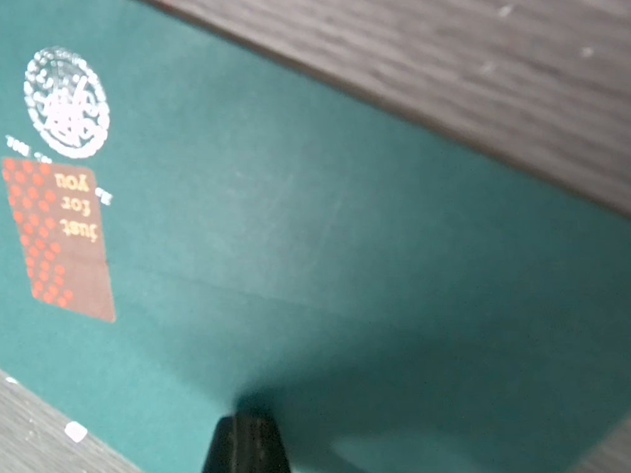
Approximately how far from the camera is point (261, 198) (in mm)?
73

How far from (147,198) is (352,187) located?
0.040 meters

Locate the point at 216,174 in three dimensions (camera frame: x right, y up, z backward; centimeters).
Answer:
(-1.8, 1.0, -7.3)

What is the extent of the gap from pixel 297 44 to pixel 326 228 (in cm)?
2.8

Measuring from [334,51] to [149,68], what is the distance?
32mm

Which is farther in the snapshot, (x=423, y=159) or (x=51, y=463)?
(x=51, y=463)

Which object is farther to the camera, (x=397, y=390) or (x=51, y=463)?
(x=51, y=463)

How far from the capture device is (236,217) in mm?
76

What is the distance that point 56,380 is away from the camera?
11.2 centimetres

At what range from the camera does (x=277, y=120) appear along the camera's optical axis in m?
0.067

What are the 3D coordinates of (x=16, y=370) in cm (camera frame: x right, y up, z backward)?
(-8.7, -3.6, -11.6)

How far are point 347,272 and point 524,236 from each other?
2.7cm

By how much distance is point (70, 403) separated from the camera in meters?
0.115

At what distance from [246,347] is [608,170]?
0.218 ft

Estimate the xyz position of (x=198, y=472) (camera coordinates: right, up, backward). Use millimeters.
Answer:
(-30, -55, -109)

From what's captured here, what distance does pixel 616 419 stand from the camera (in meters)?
0.074

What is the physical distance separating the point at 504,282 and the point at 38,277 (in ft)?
0.330

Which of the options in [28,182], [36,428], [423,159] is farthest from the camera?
[36,428]

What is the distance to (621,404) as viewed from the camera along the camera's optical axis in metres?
0.073

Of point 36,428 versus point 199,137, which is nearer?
point 199,137

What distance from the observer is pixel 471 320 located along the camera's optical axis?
0.073m

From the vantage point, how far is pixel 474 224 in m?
0.067

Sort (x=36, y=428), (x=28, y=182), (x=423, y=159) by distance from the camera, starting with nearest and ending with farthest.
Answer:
(x=423, y=159), (x=28, y=182), (x=36, y=428)
